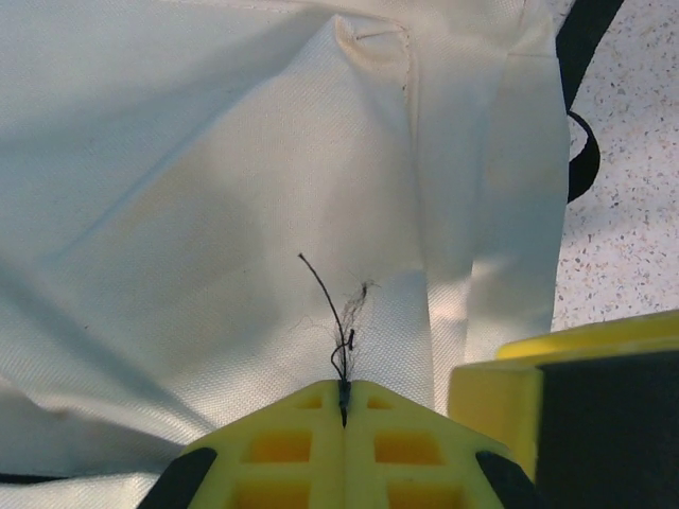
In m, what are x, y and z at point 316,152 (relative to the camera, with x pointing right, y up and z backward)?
(-0.011, 0.049, -0.198)

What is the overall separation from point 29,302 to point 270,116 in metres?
0.141

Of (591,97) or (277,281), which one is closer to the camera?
(277,281)

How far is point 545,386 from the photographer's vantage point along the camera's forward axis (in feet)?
0.257

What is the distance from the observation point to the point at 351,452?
0.208 feet

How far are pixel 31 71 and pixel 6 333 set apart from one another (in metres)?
0.126

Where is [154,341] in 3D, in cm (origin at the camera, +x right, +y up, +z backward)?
(-8.7, -4.1, -19.2)

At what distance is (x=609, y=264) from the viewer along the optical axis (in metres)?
0.244

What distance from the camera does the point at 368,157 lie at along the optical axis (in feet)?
0.642

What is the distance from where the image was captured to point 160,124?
0.206m

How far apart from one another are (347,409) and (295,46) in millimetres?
201

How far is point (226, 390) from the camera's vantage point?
193 mm

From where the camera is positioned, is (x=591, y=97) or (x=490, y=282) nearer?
(x=490, y=282)

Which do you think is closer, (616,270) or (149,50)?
(149,50)

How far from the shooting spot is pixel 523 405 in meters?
0.081

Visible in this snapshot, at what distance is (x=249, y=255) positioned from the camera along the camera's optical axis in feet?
0.654

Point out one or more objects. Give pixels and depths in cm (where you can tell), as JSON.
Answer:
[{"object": "black strap", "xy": [584, 27], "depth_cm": 24.7}, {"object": "thin black thread", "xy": [331, 308]}]

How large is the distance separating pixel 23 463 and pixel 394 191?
212mm
